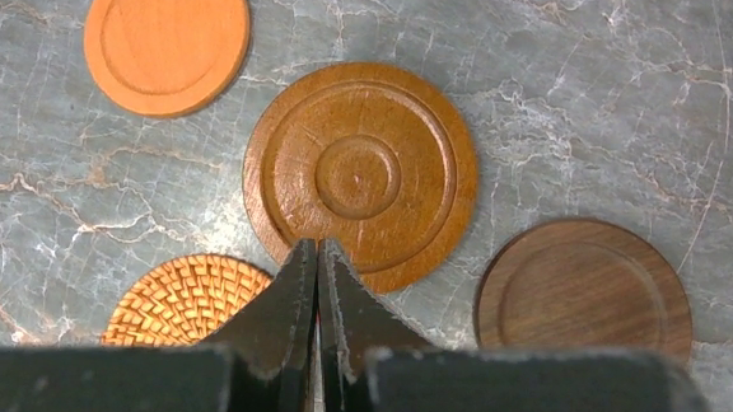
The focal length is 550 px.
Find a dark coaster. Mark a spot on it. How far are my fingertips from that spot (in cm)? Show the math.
Where the fingertips would meet: at (318, 249), depth ≈ 14.9 cm
Dark coaster: at (583, 289), depth ≈ 24.0 cm
Ahead = object depth − fingertip depth = 24.0 − 14.9 = 9.1 cm
Right of the fingertips ≈ 11.5 cm
Down from the fingertips ≈ 2.8 cm
Total distance = √(ahead² + right² + down²) = √(9.1² + 11.5² + 2.8²) = 14.9 cm
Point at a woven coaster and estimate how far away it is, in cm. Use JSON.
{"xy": [187, 299], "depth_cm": 26.8}
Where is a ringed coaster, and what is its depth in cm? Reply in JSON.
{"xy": [359, 174], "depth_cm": 26.0}
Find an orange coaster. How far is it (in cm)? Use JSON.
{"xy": [167, 32], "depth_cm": 28.4}
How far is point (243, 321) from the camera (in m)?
0.088
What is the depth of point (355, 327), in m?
0.085
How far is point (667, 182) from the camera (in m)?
0.245
